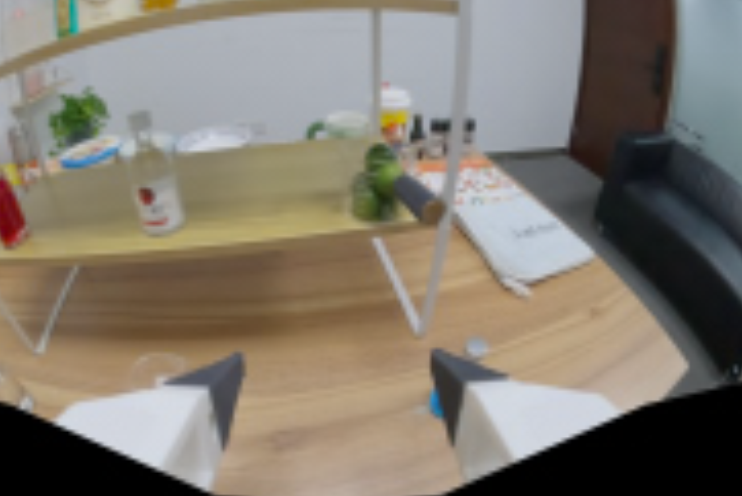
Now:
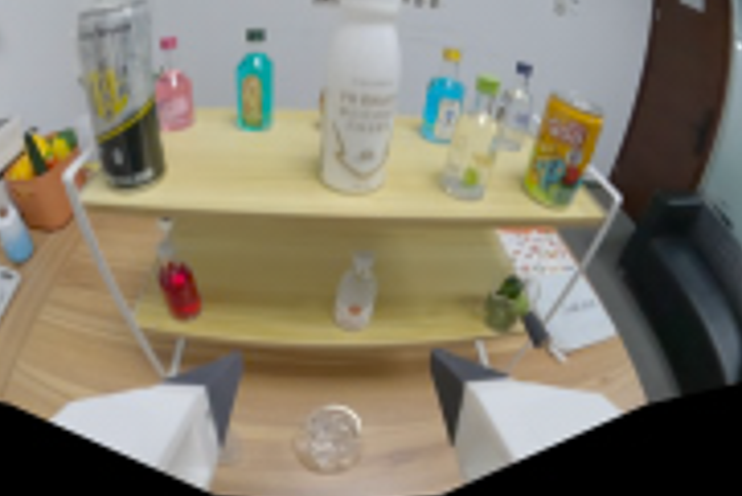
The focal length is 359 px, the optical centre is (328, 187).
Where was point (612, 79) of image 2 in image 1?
[553, 39]
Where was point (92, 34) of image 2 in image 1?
out of view
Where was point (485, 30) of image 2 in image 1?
hidden
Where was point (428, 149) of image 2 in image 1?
hidden
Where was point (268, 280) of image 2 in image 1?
[94, 206]
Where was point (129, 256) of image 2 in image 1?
hidden
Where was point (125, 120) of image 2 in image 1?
out of view
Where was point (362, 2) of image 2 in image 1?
out of view
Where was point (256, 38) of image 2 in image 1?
out of view
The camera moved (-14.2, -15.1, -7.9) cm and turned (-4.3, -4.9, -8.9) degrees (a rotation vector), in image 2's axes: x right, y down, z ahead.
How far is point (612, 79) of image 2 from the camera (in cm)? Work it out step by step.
Same point in image 1: (553, 39)
Lens distortion: too large to triangulate
Depth ≈ 198.5 cm
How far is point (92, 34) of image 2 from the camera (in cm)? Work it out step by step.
Same point in image 1: out of view, so can't triangulate
Depth ≈ 18.1 cm
